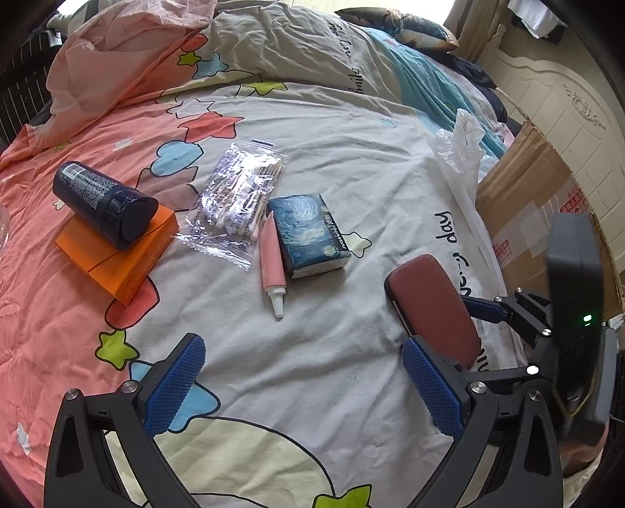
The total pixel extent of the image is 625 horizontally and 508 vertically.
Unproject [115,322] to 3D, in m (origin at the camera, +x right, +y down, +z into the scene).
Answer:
(-0.135, 0.040, 0.130)

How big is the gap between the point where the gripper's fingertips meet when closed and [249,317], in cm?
4.4

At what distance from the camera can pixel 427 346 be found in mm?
93

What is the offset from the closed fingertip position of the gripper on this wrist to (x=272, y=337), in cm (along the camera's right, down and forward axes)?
(-2.0, 1.1, 2.1)

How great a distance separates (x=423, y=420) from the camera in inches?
5.65

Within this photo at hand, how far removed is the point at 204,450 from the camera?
4.39 inches

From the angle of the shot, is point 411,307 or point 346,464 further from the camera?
point 411,307

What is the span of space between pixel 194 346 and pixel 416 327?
0.493ft

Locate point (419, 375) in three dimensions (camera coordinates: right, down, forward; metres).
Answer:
(0.050, 0.047, 0.088)

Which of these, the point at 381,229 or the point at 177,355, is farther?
the point at 381,229

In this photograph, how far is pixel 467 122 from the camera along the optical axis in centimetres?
20.7

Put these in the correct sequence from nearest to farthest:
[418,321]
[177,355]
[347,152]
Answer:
1. [177,355]
2. [418,321]
3. [347,152]

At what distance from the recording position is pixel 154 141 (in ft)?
0.70

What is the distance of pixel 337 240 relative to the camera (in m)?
0.17

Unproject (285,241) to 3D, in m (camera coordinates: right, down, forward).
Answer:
(-0.013, -0.018, 0.164)

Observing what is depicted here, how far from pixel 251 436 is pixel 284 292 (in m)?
0.10

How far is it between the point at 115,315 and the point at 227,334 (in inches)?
3.50

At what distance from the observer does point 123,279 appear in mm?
127

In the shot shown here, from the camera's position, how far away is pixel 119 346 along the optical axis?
0.409 ft

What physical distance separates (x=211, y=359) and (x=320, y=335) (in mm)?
75

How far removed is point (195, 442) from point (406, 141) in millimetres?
432

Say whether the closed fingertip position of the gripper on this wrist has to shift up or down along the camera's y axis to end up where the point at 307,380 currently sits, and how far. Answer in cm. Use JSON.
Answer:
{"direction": "down", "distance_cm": 3.9}

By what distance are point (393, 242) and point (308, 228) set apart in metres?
0.09

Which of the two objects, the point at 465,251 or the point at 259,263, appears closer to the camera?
the point at 259,263

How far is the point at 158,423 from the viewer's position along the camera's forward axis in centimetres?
5.9

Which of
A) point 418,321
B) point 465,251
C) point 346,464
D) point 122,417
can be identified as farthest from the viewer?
point 465,251

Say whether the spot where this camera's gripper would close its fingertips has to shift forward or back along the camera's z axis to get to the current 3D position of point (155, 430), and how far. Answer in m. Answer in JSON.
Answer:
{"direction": "back", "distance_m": 0.074}
